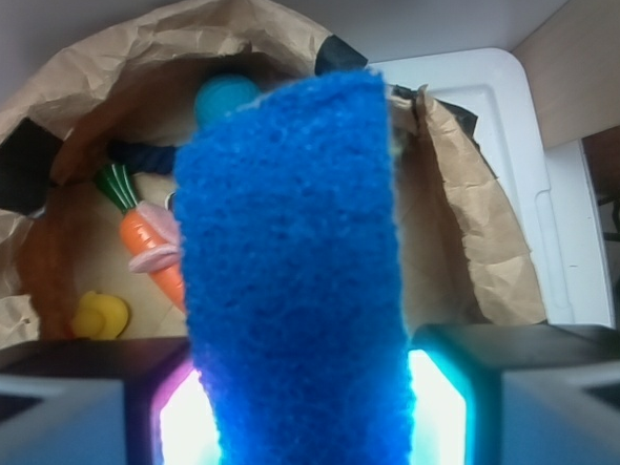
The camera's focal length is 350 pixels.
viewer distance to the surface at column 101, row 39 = 14.4 centimeters
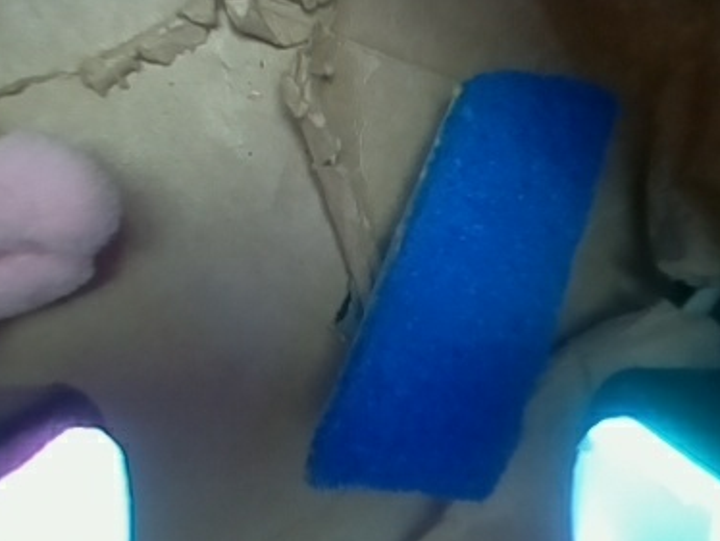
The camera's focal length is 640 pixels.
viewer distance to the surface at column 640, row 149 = 12.0 centimeters
